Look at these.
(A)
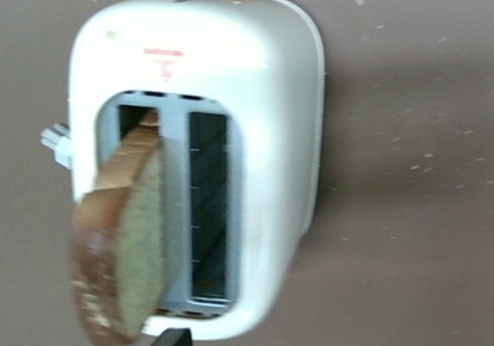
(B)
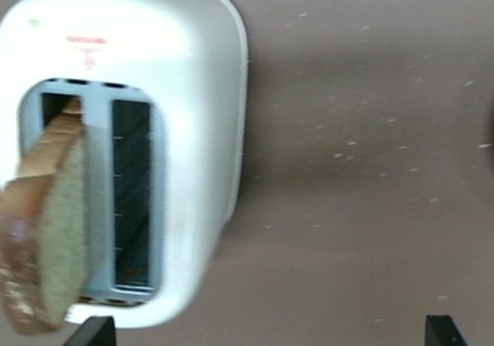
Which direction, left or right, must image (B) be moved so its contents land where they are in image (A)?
right
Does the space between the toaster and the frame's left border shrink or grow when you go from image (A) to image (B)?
shrink
